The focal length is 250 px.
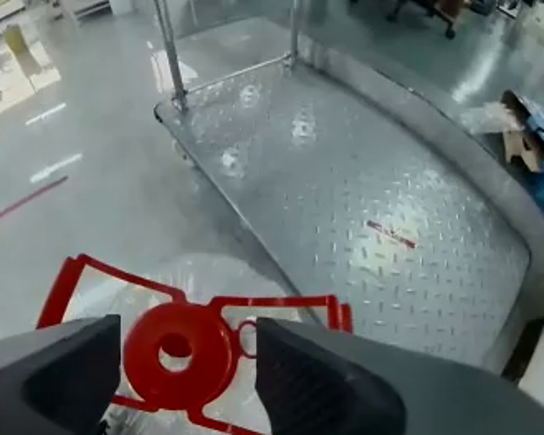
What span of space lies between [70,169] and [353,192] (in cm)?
100.0

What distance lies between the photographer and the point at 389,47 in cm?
92.8

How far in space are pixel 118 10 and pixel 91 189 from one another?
2.445 m

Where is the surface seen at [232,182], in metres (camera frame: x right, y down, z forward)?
(-0.093, -0.083, 0.597)

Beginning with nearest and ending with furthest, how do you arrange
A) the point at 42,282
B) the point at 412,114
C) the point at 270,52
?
the point at 42,282, the point at 412,114, the point at 270,52

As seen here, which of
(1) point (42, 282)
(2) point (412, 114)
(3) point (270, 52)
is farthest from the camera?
(3) point (270, 52)

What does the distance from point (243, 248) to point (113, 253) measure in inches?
15.66

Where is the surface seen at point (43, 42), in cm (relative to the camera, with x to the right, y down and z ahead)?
(-218.5, -184.0, 148.8)

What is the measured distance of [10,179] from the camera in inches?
26.94

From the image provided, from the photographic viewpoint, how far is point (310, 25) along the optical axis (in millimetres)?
968

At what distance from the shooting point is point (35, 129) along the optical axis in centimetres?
84.8

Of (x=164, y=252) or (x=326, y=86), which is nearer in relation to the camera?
(x=164, y=252)

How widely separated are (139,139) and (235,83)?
453 millimetres

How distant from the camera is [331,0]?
1.301 metres

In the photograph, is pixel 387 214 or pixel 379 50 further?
pixel 379 50

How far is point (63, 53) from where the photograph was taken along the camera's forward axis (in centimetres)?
131.7

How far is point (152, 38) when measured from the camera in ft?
4.764

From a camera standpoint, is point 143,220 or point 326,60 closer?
point 143,220

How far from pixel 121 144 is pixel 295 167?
2.352 ft

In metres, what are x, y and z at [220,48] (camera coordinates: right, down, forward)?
(-0.233, -0.941, 1.212)

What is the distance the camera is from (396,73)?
0.783 metres

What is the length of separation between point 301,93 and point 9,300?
47.06 inches

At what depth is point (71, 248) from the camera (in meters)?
0.623
